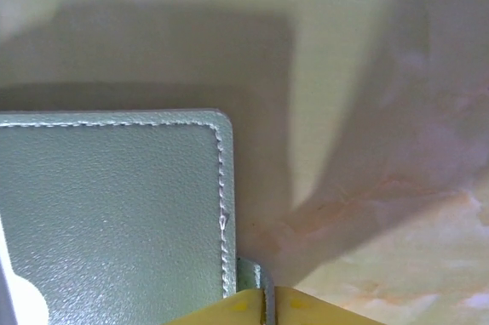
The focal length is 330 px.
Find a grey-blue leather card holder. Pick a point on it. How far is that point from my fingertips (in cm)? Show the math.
Where the fingertips would meet: at (268, 303), depth ~ 9.3 cm
Grey-blue leather card holder: at (117, 199), depth ~ 8.5 cm
Forward = object depth - fingertip depth = 8.5 - 9.3 = -0.8 cm
Right of the fingertips ~ -3.9 cm
Down from the fingertips ~ -3.0 cm
Distance = sqrt(forward**2 + right**2 + down**2) = sqrt((-0.8)**2 + (-3.9)**2 + (-3.0)**2) = 5.0 cm
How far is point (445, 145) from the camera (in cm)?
8.8
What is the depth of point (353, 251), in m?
0.10
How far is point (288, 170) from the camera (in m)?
0.09
